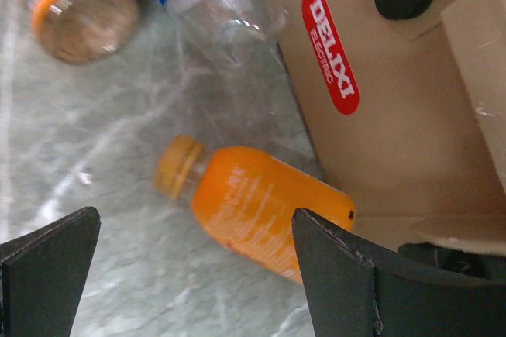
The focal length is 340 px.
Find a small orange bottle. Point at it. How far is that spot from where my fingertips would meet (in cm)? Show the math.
Where the fingertips would meet: at (195, 216), depth: about 14.9 cm
Small orange bottle: at (244, 190), depth: about 18.7 cm
Forward = object depth - fingertip depth = 18.7 - 14.9 = 3.8 cm
Right of the fingertips: about 2.6 cm
Down from the fingertips: about -1.0 cm
Total distance = sqrt(forward^2 + right^2 + down^2) = sqrt(3.8^2 + 2.6^2 + (-1.0)^2) = 4.7 cm
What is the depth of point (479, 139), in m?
0.12
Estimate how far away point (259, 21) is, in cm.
22.0
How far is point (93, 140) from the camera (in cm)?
22.9
